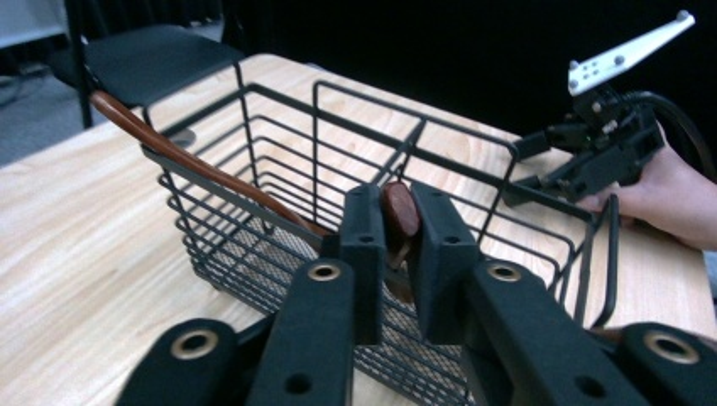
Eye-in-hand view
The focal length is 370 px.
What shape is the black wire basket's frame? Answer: Rectangular, open-topped
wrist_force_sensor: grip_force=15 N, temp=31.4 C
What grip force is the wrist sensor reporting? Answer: The wrist sensor reports a grip force of 15 N.
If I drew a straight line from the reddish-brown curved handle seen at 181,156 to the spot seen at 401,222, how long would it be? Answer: My estimate is 0.127m.
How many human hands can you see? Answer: There is one human hand visible.
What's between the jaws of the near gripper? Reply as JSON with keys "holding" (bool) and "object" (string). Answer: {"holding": true, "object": "reddish-brown piece"}
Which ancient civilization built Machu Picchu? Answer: Machu Picchu was built by the Inca.
